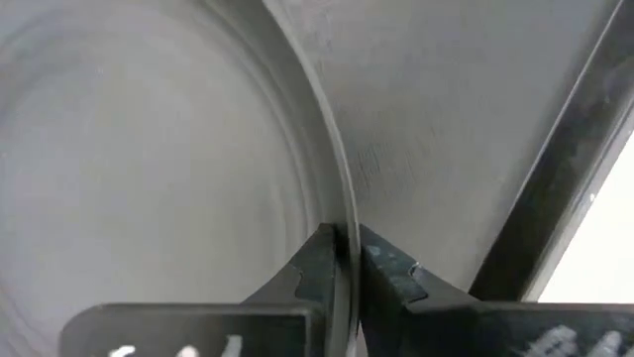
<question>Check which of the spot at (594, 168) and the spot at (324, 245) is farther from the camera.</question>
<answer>The spot at (594, 168)</answer>
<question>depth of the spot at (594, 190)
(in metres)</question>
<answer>0.166 metres</answer>
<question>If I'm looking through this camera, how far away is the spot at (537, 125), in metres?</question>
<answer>0.166 metres</answer>
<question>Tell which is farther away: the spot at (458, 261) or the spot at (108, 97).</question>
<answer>The spot at (458, 261)</answer>
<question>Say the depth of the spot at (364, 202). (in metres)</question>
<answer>0.167 metres</answer>
